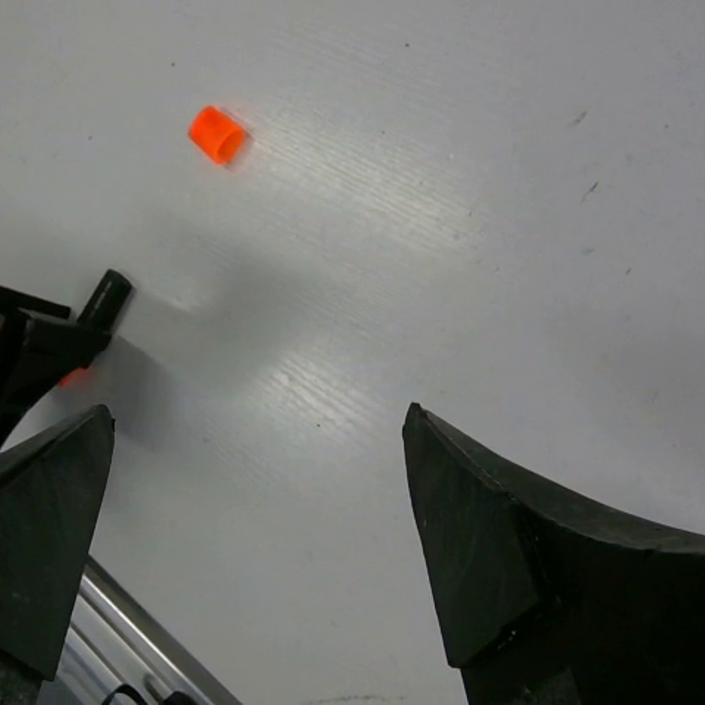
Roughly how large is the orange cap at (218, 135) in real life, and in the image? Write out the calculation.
Physical size ≈ 3.5 cm
Edges: (198, 115), (235, 152)
Size in the image = √((235 - 198)² + (152 - 115)²) = 52 px
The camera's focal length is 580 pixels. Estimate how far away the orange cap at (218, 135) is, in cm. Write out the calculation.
Distance = focal length · physical size / size in the image = 580 · 3.5 / 52 = 39.0 cm
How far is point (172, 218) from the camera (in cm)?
40.0
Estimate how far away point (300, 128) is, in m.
0.353
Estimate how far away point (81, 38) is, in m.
0.441
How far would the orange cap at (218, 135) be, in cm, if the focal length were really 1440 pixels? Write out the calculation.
Distance = focal length · physical size / size in the image = 1440 · 3.5 / 52 = 96.9 cm
